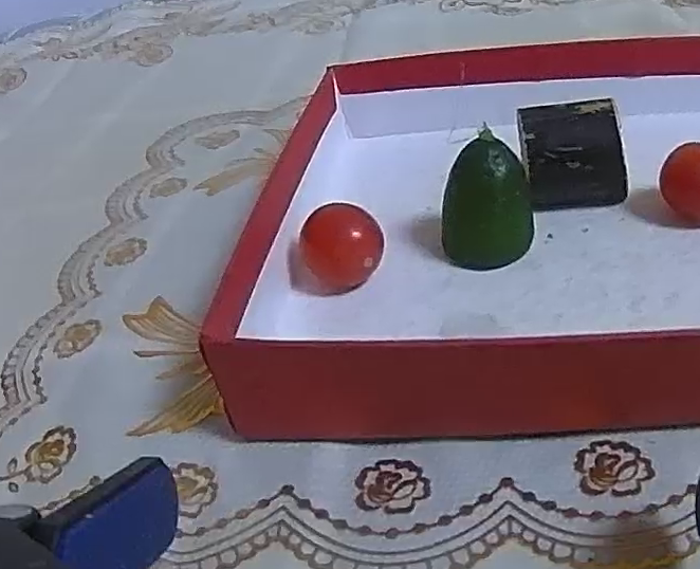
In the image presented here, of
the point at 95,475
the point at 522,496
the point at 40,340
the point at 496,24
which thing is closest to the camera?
the point at 522,496

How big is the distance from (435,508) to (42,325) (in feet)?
0.530

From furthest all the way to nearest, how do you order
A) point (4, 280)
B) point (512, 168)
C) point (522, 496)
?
point (4, 280)
point (512, 168)
point (522, 496)

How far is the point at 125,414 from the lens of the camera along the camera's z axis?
219 millimetres

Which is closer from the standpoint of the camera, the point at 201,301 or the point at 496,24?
the point at 201,301

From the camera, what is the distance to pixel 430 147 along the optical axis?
0.321m

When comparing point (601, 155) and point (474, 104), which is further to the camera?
point (474, 104)

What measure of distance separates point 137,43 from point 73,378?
369mm

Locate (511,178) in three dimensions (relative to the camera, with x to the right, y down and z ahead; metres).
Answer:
(0.049, -0.032, 0.235)

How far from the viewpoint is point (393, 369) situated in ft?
0.580

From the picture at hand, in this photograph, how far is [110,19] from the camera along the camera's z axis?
2.118 ft

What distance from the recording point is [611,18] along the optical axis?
44.1 centimetres

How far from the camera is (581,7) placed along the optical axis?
463mm

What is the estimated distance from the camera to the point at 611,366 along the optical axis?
167 mm

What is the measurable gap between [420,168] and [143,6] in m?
0.463

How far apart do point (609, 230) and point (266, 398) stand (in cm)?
13.0

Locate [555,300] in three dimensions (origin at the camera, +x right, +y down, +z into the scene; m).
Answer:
(0.060, 0.005, 0.226)

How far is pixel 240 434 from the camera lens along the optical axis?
0.201 metres

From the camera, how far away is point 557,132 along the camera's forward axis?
24.8cm

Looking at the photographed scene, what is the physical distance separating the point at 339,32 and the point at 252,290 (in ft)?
1.014

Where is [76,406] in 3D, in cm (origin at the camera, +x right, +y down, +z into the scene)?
(-8.2, 3.6, 22.4)

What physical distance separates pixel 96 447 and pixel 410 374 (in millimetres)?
93

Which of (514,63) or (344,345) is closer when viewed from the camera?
(344,345)
